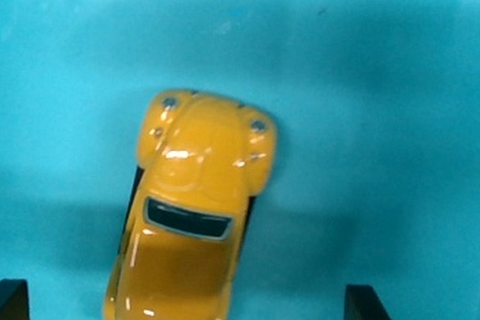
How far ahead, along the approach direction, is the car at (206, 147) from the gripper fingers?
Looks like 17 millimeters.
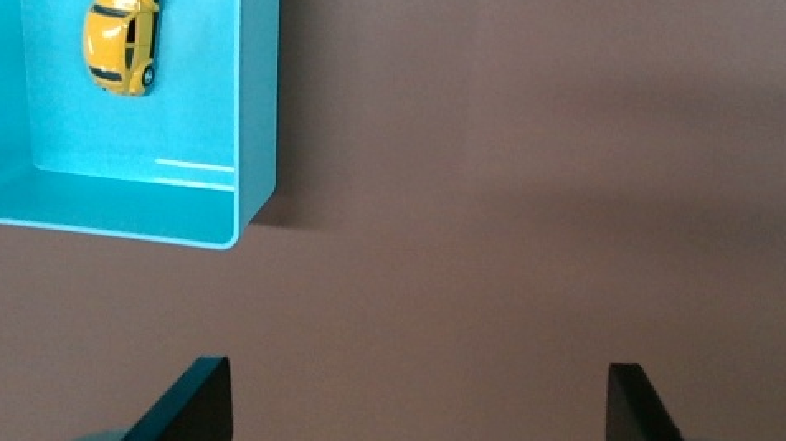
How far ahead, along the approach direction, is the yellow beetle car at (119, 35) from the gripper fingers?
Looks like 338 millimeters.
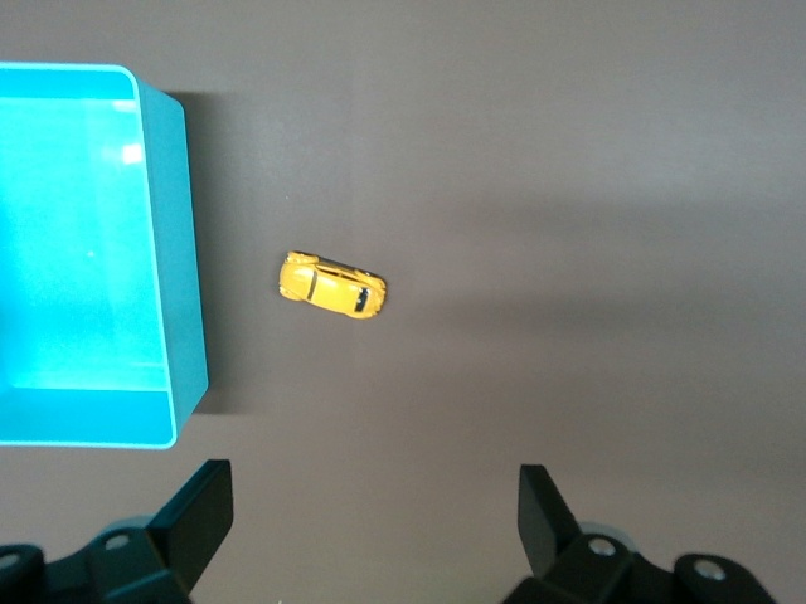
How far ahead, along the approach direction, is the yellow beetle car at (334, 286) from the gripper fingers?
Looks like 312 millimeters.
